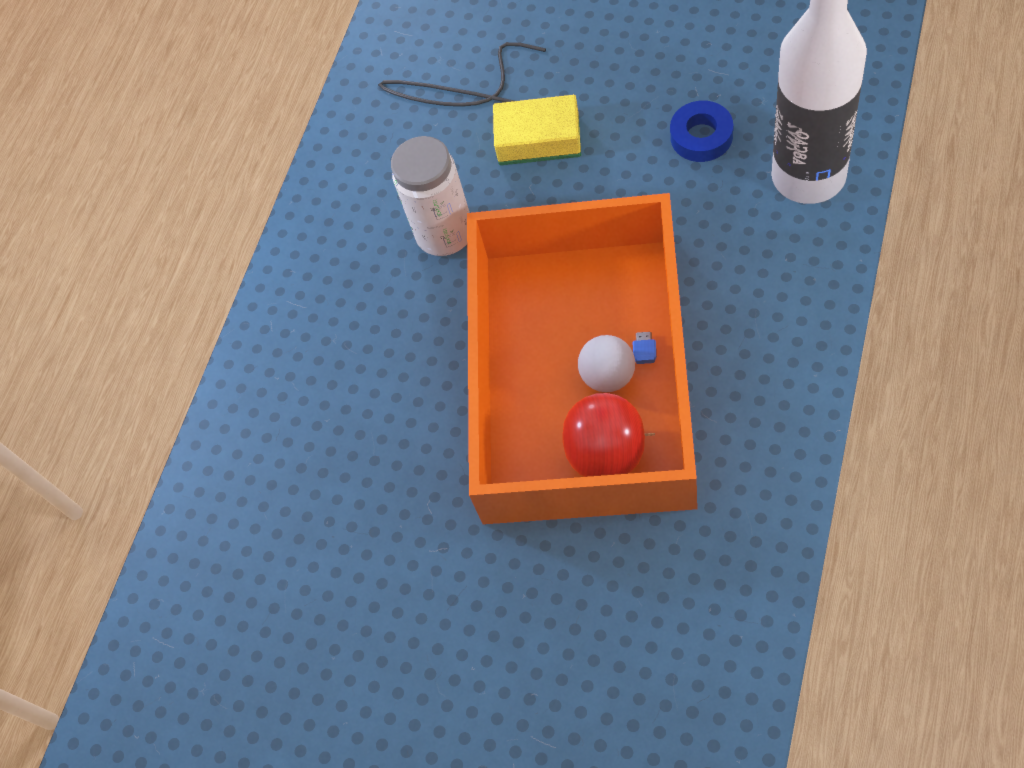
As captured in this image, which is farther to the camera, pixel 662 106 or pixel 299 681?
pixel 662 106

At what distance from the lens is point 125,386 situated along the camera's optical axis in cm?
242.8

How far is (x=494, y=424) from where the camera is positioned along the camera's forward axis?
1.224m

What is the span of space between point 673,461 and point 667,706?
227 millimetres

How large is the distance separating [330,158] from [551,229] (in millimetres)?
294

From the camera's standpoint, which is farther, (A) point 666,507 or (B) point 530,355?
(B) point 530,355

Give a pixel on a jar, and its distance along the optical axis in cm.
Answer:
(431, 195), 122.1 cm

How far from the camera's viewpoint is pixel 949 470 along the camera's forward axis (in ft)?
6.965

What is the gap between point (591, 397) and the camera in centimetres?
114.5

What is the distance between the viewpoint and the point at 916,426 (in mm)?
2166

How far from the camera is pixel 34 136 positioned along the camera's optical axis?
108.12 inches

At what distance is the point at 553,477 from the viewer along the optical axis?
119.0 centimetres

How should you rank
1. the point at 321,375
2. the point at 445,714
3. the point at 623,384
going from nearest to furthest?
the point at 445,714
the point at 623,384
the point at 321,375

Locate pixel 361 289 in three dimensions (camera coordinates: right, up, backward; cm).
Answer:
(-15.7, 9.9, -131.8)

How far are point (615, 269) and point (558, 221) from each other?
0.080 metres

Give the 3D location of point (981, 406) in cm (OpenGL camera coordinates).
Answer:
(80.6, -3.9, -216.5)

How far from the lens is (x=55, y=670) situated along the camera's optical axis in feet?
7.184

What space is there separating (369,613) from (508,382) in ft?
0.857
